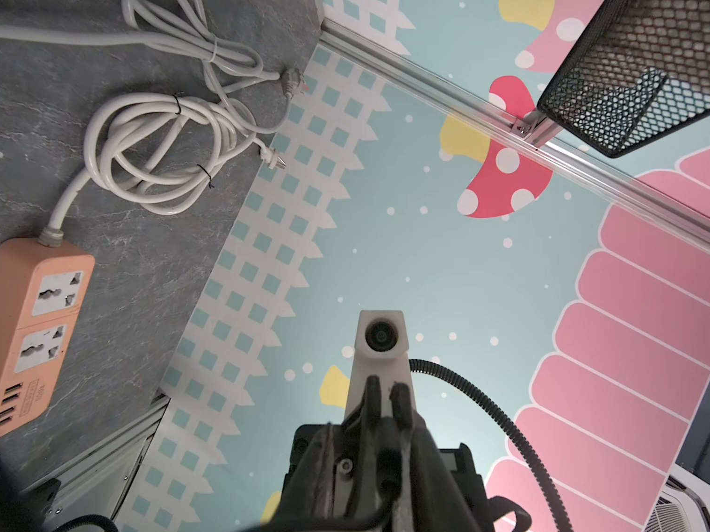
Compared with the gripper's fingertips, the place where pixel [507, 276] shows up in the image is higher.
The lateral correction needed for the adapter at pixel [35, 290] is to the left.
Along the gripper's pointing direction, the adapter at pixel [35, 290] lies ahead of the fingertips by 14.3 cm.
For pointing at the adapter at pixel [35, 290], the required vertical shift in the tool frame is down.
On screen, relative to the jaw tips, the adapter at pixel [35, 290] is higher.
